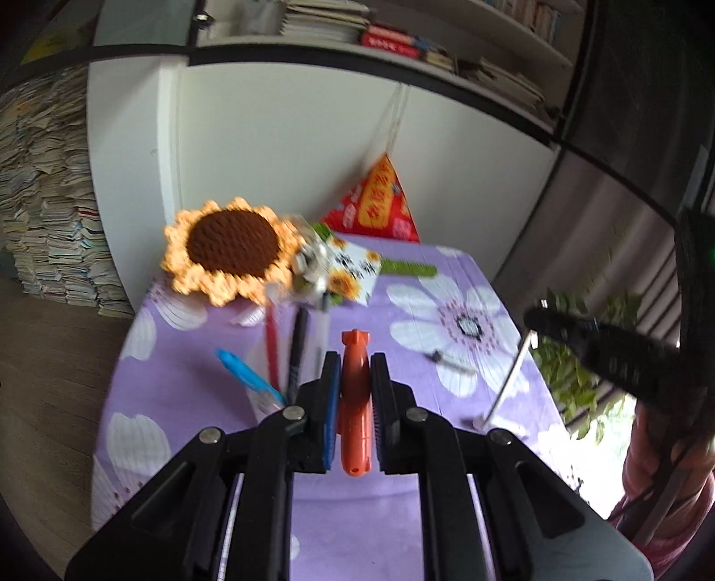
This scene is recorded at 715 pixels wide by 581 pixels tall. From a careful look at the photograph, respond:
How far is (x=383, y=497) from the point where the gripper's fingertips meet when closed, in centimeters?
17.4

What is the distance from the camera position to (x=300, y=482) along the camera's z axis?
0.199m

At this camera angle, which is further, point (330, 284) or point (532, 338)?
point (330, 284)

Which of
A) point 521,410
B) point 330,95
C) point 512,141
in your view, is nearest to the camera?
point 521,410

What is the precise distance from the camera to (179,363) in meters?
0.251

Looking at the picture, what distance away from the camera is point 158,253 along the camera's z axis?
59.4 centimetres

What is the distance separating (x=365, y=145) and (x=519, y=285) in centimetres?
72.8

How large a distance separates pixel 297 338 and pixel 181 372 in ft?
0.545

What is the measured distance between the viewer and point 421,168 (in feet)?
2.094

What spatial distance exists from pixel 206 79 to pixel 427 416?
68.4 centimetres

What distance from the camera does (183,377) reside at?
0.241m

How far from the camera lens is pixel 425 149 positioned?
60.2 centimetres

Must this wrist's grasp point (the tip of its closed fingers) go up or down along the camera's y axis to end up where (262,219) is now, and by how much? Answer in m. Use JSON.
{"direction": "up", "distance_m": 0.141}

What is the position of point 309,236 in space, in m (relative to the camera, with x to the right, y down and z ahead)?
(-0.070, -0.077, 0.373)

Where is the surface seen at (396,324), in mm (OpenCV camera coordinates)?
(51, 44, 372)

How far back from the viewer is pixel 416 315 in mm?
393

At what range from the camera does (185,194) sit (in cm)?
56.7

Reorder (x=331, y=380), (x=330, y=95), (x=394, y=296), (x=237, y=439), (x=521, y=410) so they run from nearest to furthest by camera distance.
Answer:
(x=237, y=439)
(x=331, y=380)
(x=521, y=410)
(x=394, y=296)
(x=330, y=95)

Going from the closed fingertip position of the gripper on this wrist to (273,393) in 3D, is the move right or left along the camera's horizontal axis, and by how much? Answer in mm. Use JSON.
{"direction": "left", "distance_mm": 59}

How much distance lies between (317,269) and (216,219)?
0.153 meters

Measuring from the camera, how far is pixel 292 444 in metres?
0.070

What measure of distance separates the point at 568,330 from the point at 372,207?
473mm

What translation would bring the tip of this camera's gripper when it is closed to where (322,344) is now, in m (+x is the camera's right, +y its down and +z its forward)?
(-0.028, 0.006, 0.076)

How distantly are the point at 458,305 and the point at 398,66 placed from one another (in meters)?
0.537

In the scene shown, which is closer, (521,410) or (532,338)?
(532,338)

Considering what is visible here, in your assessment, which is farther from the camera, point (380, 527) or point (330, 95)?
point (330, 95)

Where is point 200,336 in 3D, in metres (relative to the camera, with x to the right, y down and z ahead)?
(-0.189, 0.053, 0.284)
